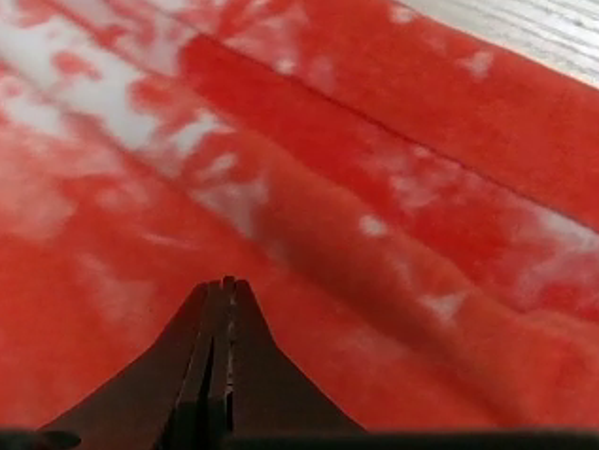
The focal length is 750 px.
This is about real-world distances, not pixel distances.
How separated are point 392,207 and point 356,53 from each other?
0.03m

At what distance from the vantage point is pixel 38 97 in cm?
17.3

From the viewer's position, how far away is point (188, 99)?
164mm

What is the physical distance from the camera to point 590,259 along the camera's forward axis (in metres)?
0.16

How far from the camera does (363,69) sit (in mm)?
160

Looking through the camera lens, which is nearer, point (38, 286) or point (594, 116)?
point (594, 116)

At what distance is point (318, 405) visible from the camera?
86mm

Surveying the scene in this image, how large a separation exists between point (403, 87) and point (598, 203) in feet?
0.15

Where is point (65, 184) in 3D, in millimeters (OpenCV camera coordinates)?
(-57, -10, 179)

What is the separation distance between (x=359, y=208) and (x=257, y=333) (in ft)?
0.20

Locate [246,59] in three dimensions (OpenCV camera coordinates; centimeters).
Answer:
(-1.2, -3.6, 16.3)

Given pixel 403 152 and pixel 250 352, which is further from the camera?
pixel 403 152

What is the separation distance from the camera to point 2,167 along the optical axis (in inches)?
7.08

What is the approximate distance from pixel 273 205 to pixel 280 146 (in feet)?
0.04

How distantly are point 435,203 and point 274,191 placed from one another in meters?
0.04

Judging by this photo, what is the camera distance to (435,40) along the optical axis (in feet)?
0.52

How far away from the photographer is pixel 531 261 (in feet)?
0.53

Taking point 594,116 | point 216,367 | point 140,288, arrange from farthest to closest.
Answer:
point 140,288
point 594,116
point 216,367

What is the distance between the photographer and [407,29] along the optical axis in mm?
158

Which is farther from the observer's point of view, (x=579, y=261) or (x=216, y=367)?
(x=579, y=261)

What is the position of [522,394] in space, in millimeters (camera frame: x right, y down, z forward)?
(47, 36, 164)

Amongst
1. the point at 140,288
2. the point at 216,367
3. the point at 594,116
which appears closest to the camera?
the point at 216,367
